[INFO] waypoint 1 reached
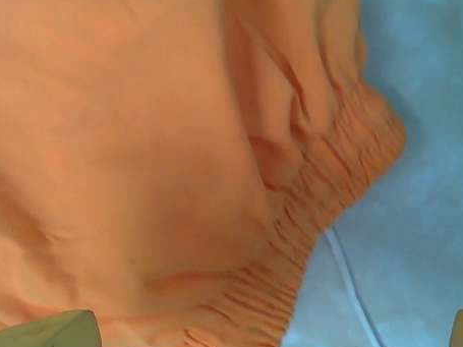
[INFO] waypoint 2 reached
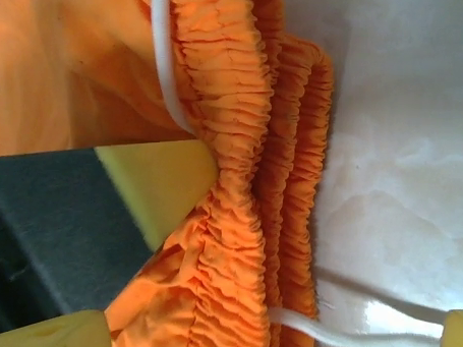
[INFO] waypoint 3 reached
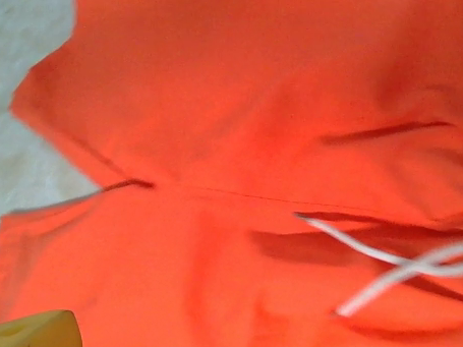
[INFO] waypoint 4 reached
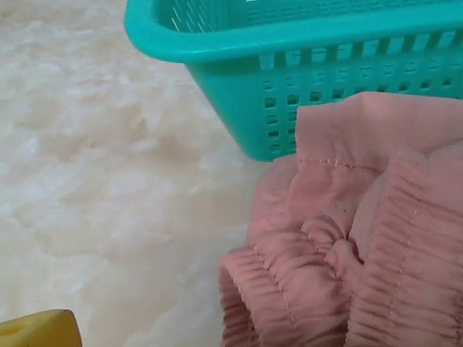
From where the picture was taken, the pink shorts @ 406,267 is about 10.2 cm away.
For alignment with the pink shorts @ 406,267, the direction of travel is right.
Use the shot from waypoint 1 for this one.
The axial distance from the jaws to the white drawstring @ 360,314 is 9.3 cm.
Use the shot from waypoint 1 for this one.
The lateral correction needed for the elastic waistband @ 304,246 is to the right.
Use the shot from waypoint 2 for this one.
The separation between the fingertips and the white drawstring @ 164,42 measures 9.6 cm.
